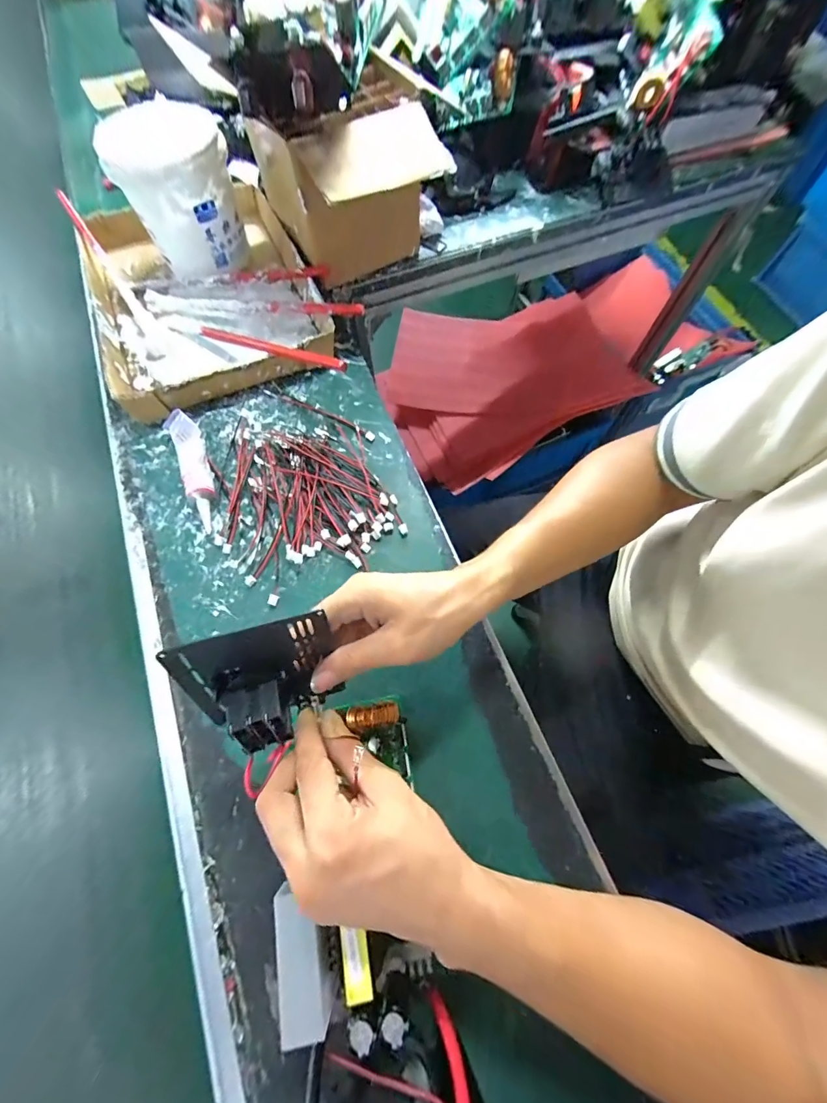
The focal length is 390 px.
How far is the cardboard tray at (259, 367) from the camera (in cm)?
49.0
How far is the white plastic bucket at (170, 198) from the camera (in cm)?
45.1
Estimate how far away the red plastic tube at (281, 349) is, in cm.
41.9
